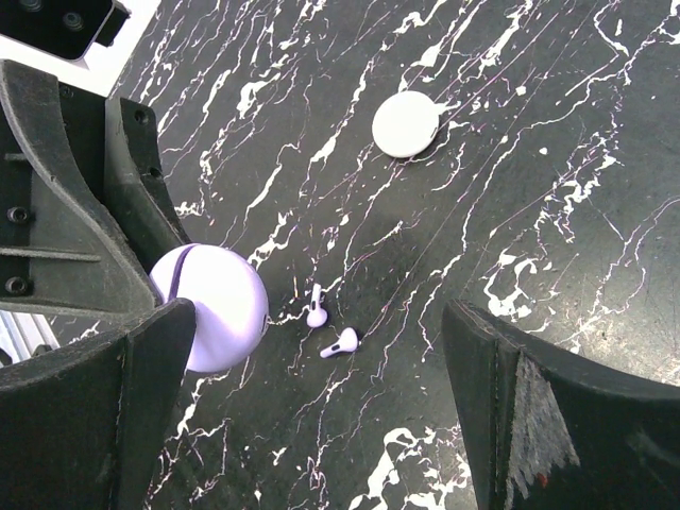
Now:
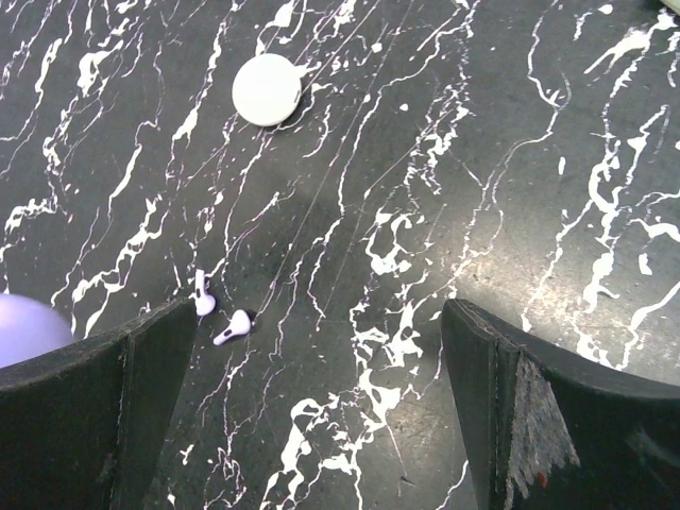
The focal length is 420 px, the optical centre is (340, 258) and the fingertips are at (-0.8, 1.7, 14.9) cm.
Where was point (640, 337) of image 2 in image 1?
out of view
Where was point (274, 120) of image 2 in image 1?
[408, 153]
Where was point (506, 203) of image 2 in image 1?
[651, 261]
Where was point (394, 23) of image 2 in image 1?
[543, 68]
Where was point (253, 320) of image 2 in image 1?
[360, 339]
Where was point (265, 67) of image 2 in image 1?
[405, 102]
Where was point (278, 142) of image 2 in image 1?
[409, 174]
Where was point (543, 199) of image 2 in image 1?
out of view
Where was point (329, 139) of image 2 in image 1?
[460, 176]
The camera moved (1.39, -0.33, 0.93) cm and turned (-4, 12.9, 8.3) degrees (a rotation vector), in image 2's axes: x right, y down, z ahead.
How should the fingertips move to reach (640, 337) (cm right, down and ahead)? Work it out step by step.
Match in image 1: out of view, so can't triangulate
Estimated depth ≈ 21.9 cm
Right of the camera ≈ 15.9 cm
Down from the camera ≈ 4.2 cm
Offset = (right, down, depth) − fingertips = (15.9, 4.2, 21.9) − (-0.8, 1.7, 14.9) = (16.7, 2.5, 7.0) cm
Between the fingers? no
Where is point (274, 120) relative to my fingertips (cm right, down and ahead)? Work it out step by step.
Match in image 1: (408, 153)
Lens distortion: small
Without the rotation = (408, 153) rotated by (4, -12.9, -8.3) degrees = (295, 120)
Disparity in x = 295 − 274 = 21 px
Pixels from centre = 295 − 340 = -45 px
Depth = (focal length × move right − pixels from centre × move ahead) ÷ disparity = (420 × 1.39 − (-45) × 0.93) ÷ 21 = (583.8 − (-41.85)) ÷ 21 = 625.65 ÷ 21 = 29.8 cm
Right of the camera = (x − centre x) × depth ÷ focal length = (274 − 340) × 29.8 ÷ 420 = -4.7 cm
Down from the camera = (y − centre y) × depth ÷ focal length = (120 − 258) × 29.8 ÷ 420 = -9.8 cm
Offset = (right, down, depth) − fingertips = (-4.7, -9.8, 29.8) − (-0.8, 1.7, 14.9) = (-3.9, -11.5, 14.9) cm
Between the fingers? no
